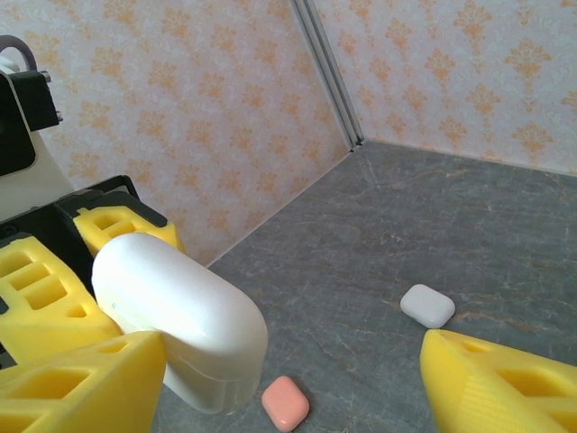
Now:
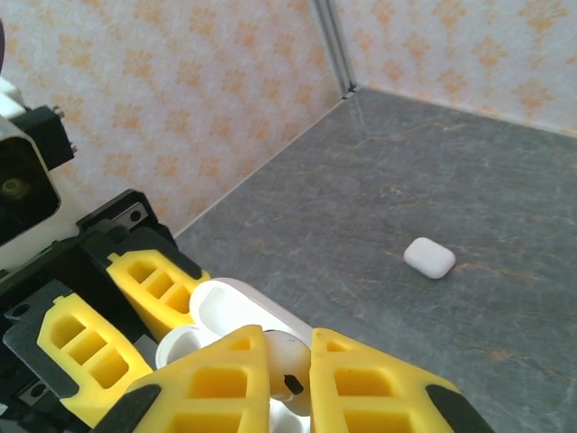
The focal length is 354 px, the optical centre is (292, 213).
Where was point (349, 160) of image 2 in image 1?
[351, 208]
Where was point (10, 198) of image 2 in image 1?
moved
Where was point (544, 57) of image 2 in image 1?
[537, 100]
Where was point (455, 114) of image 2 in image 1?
[458, 160]
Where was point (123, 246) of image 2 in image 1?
moved
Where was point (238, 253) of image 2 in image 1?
hidden
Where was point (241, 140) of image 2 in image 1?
[249, 193]
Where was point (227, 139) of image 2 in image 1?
[236, 192]
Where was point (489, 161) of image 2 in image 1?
[493, 204]
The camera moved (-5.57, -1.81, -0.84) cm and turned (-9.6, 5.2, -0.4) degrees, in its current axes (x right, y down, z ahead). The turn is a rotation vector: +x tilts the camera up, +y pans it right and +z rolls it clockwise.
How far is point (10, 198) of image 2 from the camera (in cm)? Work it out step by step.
Same point in image 1: it moved, so can't triangulate
Depth by eye ≈ 12.3 cm
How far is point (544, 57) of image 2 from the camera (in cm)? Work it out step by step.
Same point in image 1: (537, 100)
Lens distortion: small
Without the rotation = (537, 100) rotated by (9.6, -5.2, 0.4) degrees = (508, 41)
Disparity in x = 508 - 544 = -36 px
Pixels from centre = 508 - 292 = 216 px
Depth = (focal length · move right - pixels from centre · move ahead) / disparity = (354 · (-5.57) - 216 · (-0.84)) / (-36) = (-1971.78 - (-181.44)) / (-36) = -1790.34 / (-36) = 49.7 cm
